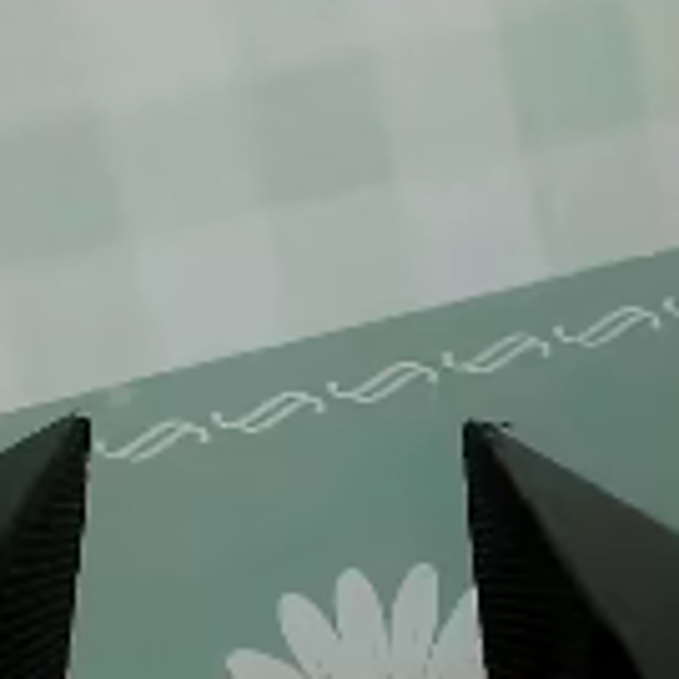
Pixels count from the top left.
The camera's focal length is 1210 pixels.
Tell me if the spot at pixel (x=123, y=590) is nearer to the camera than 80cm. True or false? true
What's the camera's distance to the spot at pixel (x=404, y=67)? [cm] 34.3cm
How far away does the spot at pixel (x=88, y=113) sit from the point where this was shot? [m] 0.329m
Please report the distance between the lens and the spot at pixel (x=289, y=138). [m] 0.340m
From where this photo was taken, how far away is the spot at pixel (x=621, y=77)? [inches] 13.9in
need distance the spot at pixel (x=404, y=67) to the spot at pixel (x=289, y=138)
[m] 0.039m
